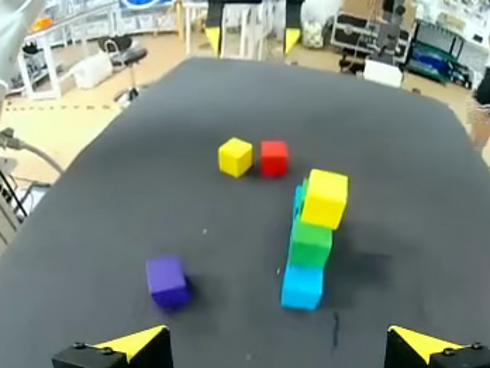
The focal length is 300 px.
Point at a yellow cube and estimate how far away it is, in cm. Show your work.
Position in the image: (328, 188)
Opposite edges: (320, 226), (331, 172)
Span in pixels = √((331 − 320)² + (226 − 172)²) = 55 px
Physical span ≈ 4.3 cm
Distance = focal length × physical span ÷ span in pixels = 300 × 4.3 ÷ 55 = 23.5 cm
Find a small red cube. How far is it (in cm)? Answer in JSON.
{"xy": [275, 152], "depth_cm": 34.5}
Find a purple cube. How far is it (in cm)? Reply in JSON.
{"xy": [165, 278], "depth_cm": 22.0}
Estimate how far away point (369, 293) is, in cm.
26.8
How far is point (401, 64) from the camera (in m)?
3.123
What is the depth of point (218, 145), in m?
0.392
